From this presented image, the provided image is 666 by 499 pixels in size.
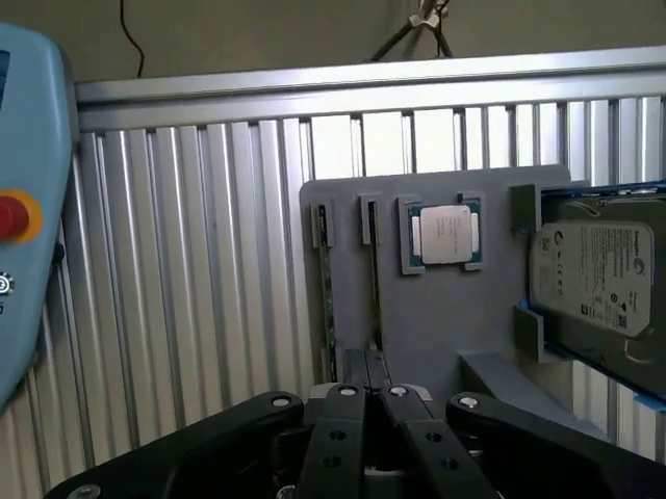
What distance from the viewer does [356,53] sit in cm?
110.2

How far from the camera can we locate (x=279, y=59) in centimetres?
110.6

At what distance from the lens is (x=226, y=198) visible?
32.5cm

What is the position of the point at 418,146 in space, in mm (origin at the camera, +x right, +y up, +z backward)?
(68, 85, -319)

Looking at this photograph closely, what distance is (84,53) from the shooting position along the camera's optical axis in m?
1.113

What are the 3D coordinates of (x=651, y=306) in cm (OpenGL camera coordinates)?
(15.5, -2.5, -19.7)

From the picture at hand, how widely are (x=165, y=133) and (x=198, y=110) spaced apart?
0.103 ft

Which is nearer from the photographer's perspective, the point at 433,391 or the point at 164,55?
the point at 433,391

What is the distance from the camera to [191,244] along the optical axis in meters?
0.328

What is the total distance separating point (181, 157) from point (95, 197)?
7.7 cm

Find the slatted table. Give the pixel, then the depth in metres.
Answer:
[209,261], 0.330 metres

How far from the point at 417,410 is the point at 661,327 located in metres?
0.162

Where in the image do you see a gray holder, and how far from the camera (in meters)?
(437, 323), 0.323 meters

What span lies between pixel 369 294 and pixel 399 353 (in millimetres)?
53

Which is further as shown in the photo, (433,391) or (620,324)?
(433,391)

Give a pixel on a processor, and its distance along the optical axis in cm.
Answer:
(446, 234), 30.3 cm

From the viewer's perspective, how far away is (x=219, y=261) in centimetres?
33.0

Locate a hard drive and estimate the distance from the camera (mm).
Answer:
(593,270), 237 mm

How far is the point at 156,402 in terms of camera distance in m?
0.341

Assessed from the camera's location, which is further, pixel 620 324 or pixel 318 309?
pixel 318 309

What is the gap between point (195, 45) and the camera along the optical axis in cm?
110.6

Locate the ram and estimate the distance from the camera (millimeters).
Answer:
[374, 282], 311 millimeters
